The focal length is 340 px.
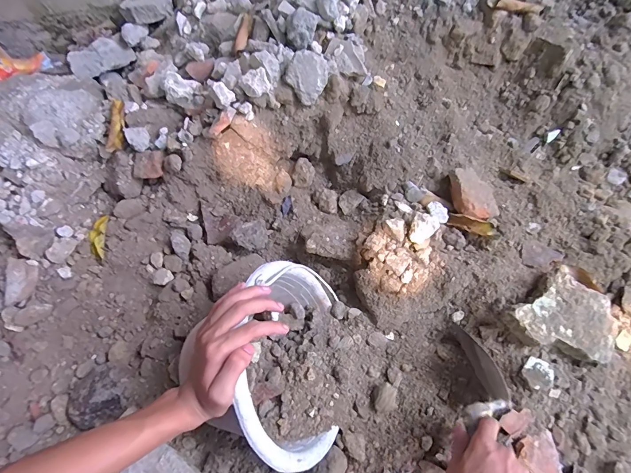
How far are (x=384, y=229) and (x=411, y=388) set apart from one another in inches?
9.99

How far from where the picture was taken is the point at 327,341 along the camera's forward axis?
0.529 metres

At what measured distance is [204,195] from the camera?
667 mm

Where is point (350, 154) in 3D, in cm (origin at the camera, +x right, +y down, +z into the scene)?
(6.5, -15.3, 64.5)

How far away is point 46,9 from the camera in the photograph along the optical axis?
2.307 ft

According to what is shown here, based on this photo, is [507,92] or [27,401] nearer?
[27,401]

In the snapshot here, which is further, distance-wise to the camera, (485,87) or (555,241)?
(485,87)

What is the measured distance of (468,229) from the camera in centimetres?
61.0

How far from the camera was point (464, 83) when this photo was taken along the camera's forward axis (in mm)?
690

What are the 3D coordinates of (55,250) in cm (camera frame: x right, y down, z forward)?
(-44.3, 2.5, 58.7)

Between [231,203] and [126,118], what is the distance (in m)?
0.234

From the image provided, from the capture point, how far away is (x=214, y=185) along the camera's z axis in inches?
26.11

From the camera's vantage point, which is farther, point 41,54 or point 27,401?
point 41,54

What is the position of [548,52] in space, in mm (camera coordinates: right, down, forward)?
(438, -346, 648)

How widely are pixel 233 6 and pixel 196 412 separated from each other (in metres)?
0.732

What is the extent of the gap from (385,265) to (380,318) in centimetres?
8.6

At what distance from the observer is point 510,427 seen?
47.2 cm

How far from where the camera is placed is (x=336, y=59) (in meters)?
0.571

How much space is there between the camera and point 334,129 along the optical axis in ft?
2.052

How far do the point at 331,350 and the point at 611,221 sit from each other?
1.817ft

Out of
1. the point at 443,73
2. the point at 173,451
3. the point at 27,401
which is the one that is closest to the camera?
the point at 173,451

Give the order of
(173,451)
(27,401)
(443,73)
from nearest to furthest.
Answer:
(173,451)
(27,401)
(443,73)

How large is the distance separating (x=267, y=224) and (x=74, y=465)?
429 millimetres
